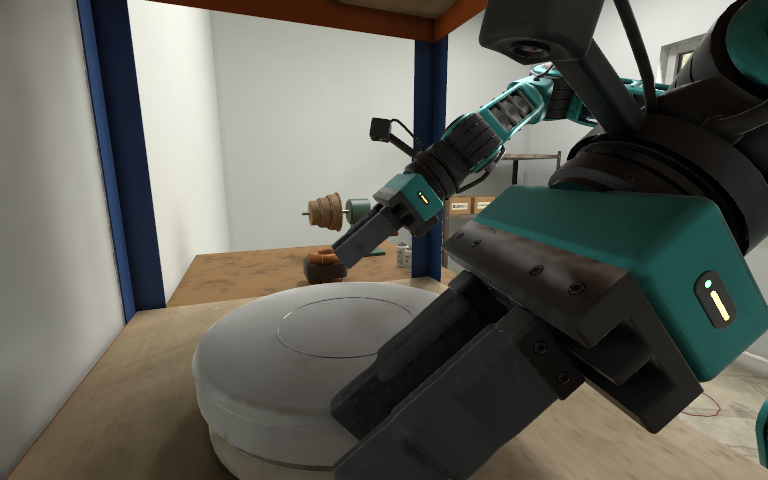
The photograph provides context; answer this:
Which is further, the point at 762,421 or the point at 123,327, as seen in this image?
the point at 762,421

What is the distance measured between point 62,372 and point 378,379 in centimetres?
31.1

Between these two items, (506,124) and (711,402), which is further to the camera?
(711,402)

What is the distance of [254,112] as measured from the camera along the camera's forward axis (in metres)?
2.580

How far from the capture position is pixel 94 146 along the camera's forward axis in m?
0.390

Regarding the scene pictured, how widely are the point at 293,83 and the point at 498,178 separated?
82.01 inches

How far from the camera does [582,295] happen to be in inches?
3.57

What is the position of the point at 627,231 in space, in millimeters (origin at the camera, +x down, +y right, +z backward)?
(-2, 67, -97)

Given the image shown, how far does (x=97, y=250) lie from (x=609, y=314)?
46.7 centimetres

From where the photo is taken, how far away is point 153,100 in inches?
26.36

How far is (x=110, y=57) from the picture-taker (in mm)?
412

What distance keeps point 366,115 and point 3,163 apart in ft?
9.250

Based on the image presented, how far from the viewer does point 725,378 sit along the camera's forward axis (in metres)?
1.942

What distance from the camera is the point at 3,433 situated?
22.2 cm

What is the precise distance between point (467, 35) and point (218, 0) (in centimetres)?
318.4

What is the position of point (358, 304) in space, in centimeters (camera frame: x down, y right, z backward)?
(6.1, -2.4, -32.8)

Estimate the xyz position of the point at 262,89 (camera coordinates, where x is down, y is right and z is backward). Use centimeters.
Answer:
(-110.8, -89.5, -257.2)

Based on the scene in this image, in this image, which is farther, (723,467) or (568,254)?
(723,467)

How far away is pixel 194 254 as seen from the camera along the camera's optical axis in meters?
1.009

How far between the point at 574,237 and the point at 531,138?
374.5 centimetres

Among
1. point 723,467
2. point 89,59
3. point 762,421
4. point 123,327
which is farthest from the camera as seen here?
point 762,421

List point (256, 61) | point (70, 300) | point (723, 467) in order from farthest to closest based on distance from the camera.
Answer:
point (256, 61), point (70, 300), point (723, 467)

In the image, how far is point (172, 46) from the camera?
2.989 feet
